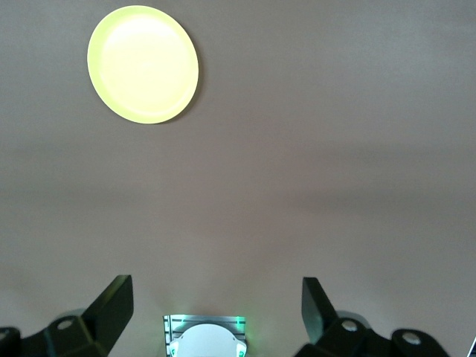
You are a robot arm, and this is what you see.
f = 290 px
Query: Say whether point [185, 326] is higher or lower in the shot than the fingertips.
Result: Point [185, 326] is lower in the shot.
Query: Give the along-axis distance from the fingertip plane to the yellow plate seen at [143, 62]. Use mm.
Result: Along the gripper's pointing direction, the yellow plate seen at [143, 62] lies ahead of the fingertips by 356 millimeters.
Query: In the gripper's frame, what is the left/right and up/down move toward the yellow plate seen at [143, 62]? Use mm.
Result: To line the gripper up with the yellow plate seen at [143, 62] in its own frame, it should move 152 millimeters to the left and 221 millimeters up.
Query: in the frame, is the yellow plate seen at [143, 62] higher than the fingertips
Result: Yes.
